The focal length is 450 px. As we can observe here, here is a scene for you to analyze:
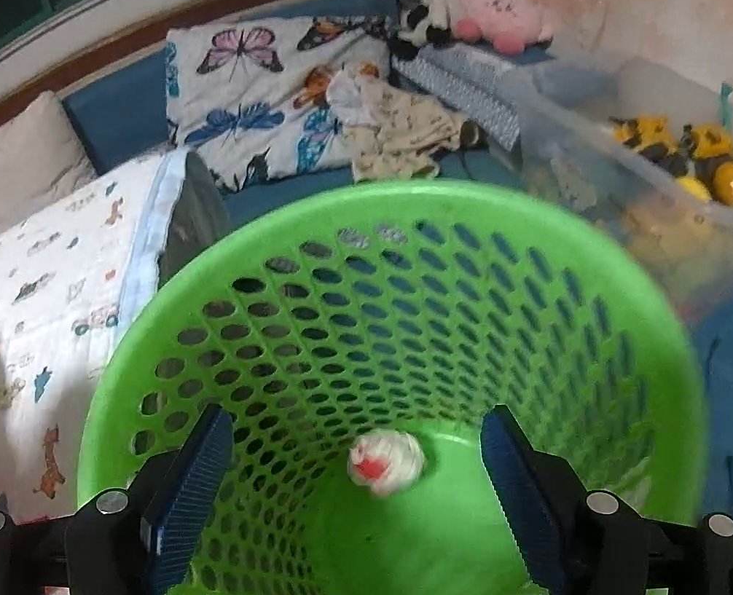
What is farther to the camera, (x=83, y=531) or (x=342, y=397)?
(x=342, y=397)

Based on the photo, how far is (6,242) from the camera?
0.477 m

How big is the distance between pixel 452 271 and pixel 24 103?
1726 millimetres

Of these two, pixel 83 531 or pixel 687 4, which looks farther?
pixel 687 4

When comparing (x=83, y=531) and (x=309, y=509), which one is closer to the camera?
(x=83, y=531)

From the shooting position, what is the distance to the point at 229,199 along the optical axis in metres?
1.043

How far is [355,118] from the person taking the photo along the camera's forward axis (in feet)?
3.330

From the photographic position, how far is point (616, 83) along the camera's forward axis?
74.2 centimetres

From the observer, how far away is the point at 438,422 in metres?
0.406

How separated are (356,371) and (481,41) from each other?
0.968m

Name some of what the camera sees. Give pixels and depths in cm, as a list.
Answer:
- crumpled white wad (386, 461): 35.9 cm
- basket (280, 279): 29.1 cm

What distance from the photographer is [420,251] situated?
0.294m

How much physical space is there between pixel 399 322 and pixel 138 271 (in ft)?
0.735

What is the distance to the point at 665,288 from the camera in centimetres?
50.2

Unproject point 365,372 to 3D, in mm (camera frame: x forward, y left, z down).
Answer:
(366, 1, 61)

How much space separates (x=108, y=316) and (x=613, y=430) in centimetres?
35.5

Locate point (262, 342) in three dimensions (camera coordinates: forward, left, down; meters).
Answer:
(0.300, 0.070, 0.031)

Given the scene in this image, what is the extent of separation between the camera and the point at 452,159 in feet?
3.242
